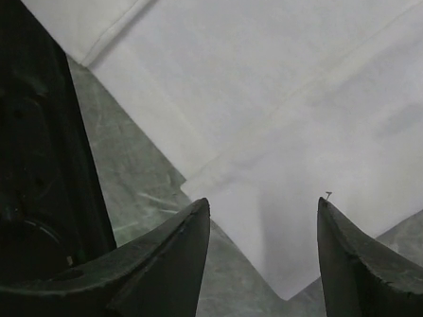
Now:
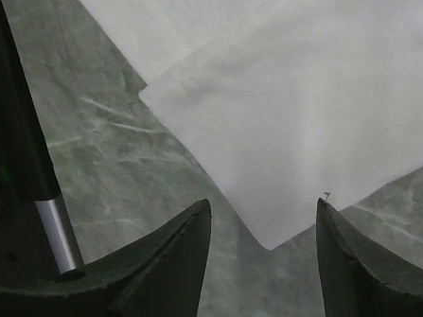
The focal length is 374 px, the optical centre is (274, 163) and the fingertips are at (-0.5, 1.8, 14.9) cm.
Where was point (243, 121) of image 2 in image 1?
[257, 200]
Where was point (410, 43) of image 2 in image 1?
[371, 136]
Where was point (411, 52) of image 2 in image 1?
[373, 142]
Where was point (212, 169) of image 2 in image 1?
[236, 238]
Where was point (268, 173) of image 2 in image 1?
[280, 237]
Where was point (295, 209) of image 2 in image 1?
[305, 264]
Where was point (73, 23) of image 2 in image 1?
[133, 142]
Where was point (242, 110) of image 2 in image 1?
[256, 192]
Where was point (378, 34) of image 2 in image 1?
[347, 133]
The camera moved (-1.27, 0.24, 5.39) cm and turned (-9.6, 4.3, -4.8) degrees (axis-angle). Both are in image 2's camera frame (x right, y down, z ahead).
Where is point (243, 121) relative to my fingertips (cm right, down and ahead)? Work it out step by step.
Match in image 1: (257, 200)
Lens distortion: small, but there's too little parallax to triangulate reliably
Depth ≈ 16.5 cm
Right of the camera = (x − centre x) × depth ÷ focal length = (243 − 274) × 16.5 ÷ 374 = -1.4 cm
Down from the camera = (y − centre y) × depth ÷ focal length = (121 − 163) × 16.5 ÷ 374 = -1.9 cm
From the fingertips = (right, down, depth) − fingertips = (-1.4, -1.9, 16.5) − (-0.5, 1.8, 14.9) = (-0.9, -3.7, 1.6) cm
Between the fingers? no
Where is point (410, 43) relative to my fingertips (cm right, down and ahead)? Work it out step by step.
Match in image 1: (371, 136)
Lens distortion: small
Without the rotation = (371, 136) rotated by (9.6, -4.3, 4.8) degrees = (348, 80)
Parallax in x = 348 − 410 = -62 px
Pixels from centre = 348 − 274 = 74 px
Depth = (focal length × move right − pixels from centre × move ahead) ÷ parallax = (374 × (-1.27) − 74 × 5.39) ÷ (-62) = (-474.98 − 398.86) ÷ (-62) = -873.84 ÷ (-62) = 14.1 cm
Right of the camera = (x − centre x) × depth ÷ focal length = (410 − 274) × 14.1 ÷ 374 = 5.1 cm
Down from the camera = (y − centre y) × depth ÷ focal length = (43 − 163) × 14.1 ÷ 374 = -4.5 cm
From the fingertips = (right, down, depth) − fingertips = (5.1, -4.5, 14.1) − (-0.5, 1.8, 14.9) = (5.6, -6.3, -0.8) cm
Between the fingers? no
